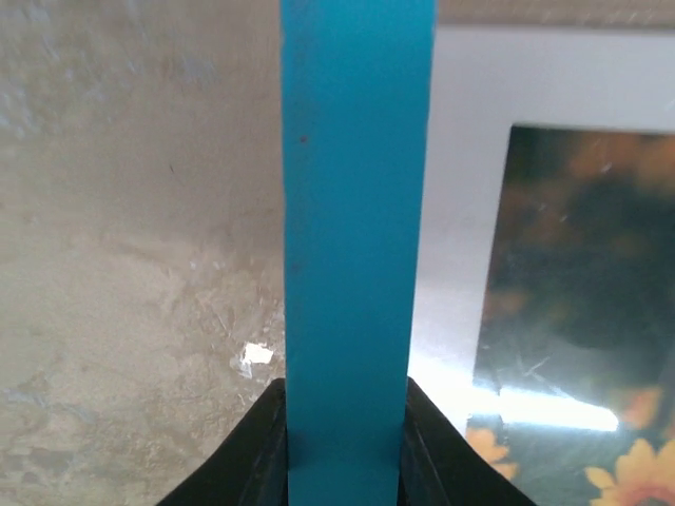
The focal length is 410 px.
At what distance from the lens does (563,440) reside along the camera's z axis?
147 mm

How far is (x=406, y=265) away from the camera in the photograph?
0.07 metres

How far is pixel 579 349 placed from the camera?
0.455 feet

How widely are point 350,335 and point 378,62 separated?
46 millimetres

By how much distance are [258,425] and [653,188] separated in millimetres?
132

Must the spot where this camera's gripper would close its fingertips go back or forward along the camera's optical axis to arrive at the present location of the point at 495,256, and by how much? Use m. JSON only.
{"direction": "forward", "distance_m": 0.039}

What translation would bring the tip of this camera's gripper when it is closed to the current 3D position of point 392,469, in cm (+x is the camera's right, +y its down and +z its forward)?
(0.9, 0.8, -1.6)

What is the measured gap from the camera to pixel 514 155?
0.414 ft

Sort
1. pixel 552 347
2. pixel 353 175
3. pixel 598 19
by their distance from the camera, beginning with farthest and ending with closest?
pixel 552 347 → pixel 598 19 → pixel 353 175

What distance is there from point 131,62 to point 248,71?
0.04 m

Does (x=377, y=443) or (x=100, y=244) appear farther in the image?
(x=100, y=244)

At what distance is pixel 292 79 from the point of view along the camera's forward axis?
2.60 inches

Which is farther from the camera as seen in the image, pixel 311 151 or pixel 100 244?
pixel 100 244

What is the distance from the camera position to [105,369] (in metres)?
0.15

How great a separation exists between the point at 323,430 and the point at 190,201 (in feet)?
0.30

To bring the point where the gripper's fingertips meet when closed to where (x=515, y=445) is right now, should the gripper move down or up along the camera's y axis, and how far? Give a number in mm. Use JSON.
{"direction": "down", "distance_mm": 36}

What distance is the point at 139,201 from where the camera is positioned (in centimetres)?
13.9

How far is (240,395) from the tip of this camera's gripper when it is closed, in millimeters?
72

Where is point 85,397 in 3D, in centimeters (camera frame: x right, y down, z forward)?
(-9.9, 5.6, 15.9)

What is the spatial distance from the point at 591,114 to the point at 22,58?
0.18m

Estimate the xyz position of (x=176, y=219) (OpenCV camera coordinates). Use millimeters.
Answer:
(-55, -12, 139)

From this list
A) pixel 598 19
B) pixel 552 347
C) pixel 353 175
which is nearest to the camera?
pixel 353 175

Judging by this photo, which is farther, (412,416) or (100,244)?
(100,244)

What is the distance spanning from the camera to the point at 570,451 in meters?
0.15

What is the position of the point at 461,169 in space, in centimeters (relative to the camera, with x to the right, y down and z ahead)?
(3.8, -2.7, 12.8)

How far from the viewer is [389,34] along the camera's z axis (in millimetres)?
62

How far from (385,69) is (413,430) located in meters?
0.06
